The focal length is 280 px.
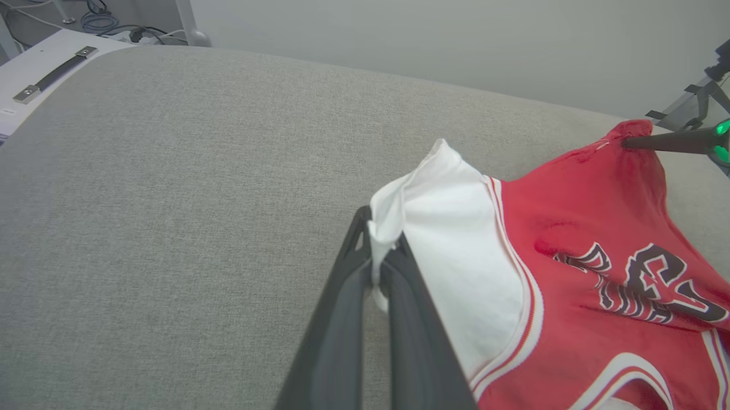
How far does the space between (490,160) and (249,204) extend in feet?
0.888

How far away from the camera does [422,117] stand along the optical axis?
1.171 feet

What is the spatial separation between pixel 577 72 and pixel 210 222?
2.655ft

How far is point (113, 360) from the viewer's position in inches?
6.82

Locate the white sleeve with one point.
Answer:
[444, 228]

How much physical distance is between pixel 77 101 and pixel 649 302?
609mm

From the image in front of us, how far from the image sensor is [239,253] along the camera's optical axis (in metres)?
0.222

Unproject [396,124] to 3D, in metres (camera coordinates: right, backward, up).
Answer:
(0.039, -0.336, 0.085)

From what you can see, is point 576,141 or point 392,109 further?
point 576,141

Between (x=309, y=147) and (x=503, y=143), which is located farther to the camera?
(x=503, y=143)

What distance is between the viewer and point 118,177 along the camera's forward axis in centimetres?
24.1

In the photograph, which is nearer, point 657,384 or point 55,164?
point 657,384

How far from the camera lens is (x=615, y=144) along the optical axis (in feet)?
1.018

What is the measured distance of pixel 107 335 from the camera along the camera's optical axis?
0.179 m

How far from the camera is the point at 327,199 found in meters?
0.260

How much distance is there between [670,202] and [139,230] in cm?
61.8

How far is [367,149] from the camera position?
0.303m

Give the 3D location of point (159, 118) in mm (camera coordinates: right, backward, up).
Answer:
(-214, -285, 80)
